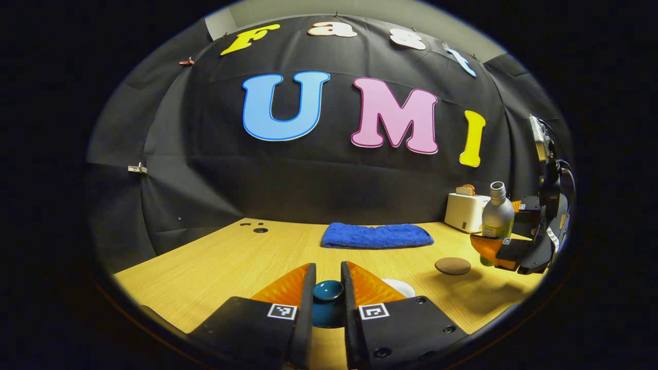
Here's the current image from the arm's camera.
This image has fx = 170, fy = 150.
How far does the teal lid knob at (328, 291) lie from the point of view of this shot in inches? About 4.0in from the camera.
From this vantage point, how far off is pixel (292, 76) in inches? It's roughly 19.0in from the lens.
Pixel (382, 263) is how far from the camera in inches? I'd estimate 13.6in.
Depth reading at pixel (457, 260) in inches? 11.5in.
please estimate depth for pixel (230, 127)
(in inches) I'd estimate 20.4in.
